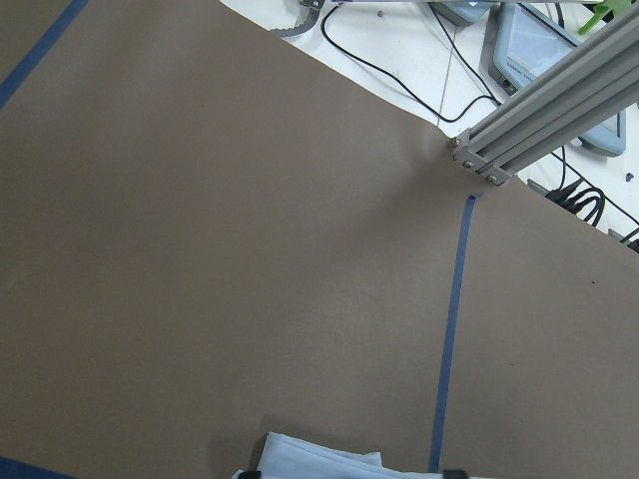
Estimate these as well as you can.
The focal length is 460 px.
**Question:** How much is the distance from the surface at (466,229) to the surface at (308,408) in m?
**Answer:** Approx. 0.249 meters

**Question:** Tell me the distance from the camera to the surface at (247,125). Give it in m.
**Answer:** Approx. 0.403 meters

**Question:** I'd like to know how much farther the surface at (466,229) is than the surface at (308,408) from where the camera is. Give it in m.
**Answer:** Approx. 0.135 meters

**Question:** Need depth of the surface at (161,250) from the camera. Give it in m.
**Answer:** Approx. 0.334 meters

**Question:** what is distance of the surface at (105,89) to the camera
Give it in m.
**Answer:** Approx. 0.358 meters

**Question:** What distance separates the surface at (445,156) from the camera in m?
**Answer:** Approx. 0.497 meters

